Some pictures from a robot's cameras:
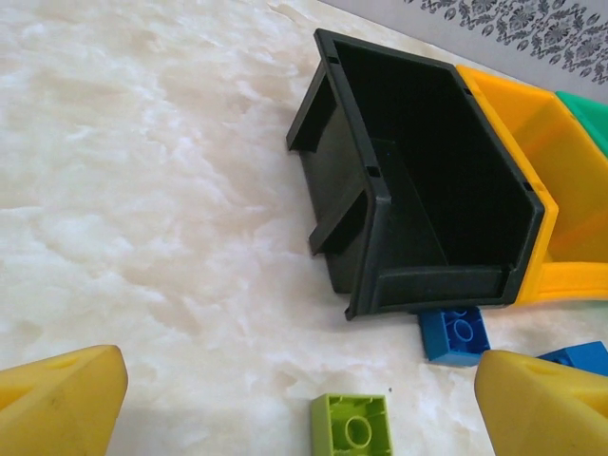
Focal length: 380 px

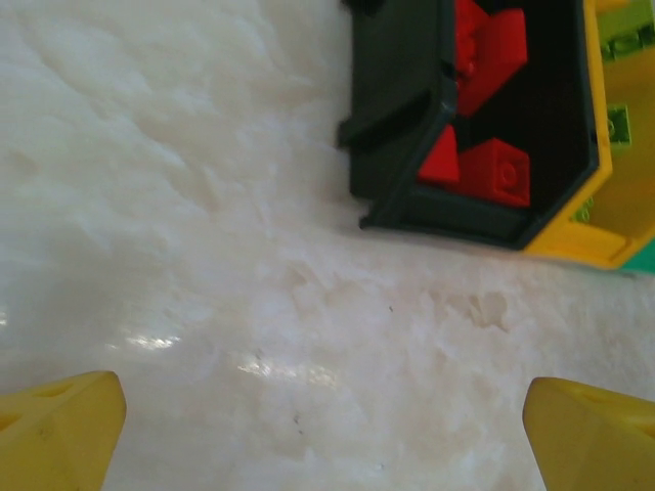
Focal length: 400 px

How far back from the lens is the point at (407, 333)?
23.4 centimeters
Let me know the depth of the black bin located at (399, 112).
18.0 centimeters
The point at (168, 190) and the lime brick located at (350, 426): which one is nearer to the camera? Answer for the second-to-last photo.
the lime brick located at (350, 426)
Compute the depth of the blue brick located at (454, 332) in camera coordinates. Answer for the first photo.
22.2 centimeters
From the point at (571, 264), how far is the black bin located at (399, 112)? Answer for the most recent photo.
24.5 centimeters
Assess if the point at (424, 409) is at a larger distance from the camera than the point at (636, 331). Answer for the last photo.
no
